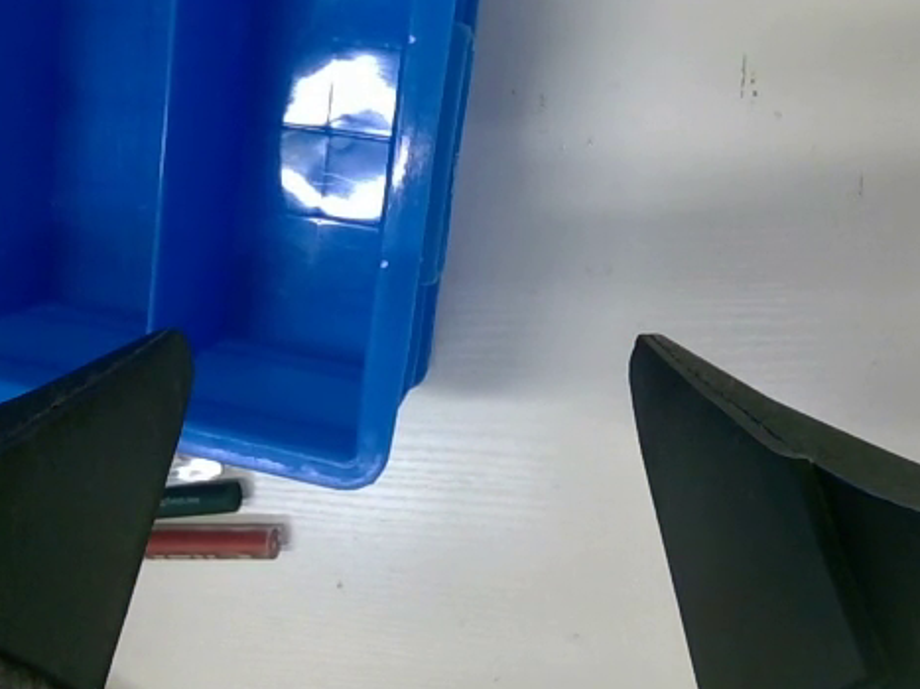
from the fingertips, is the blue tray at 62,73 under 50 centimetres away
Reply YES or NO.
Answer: YES
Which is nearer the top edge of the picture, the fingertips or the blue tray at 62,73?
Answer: the blue tray at 62,73
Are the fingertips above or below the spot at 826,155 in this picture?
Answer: below
